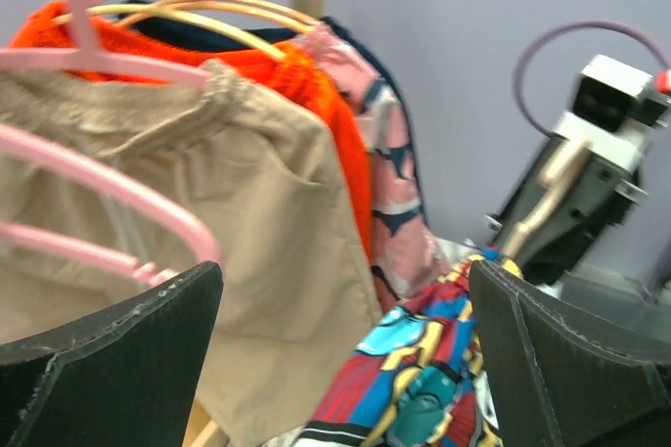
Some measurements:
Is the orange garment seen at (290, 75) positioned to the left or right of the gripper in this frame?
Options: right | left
left
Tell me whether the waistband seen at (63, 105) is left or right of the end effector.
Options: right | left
left
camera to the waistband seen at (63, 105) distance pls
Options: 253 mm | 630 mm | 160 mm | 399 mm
399 mm
